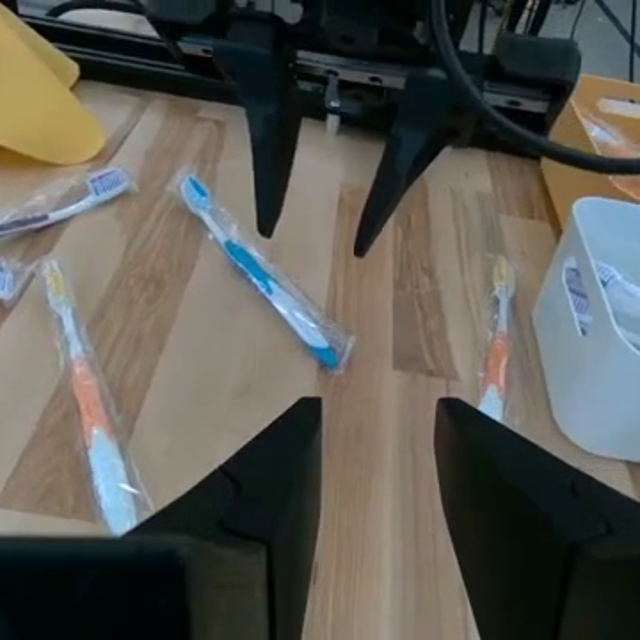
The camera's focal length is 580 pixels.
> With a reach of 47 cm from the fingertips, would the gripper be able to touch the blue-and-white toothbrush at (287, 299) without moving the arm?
yes
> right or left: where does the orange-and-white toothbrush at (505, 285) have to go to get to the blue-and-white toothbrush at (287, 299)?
left
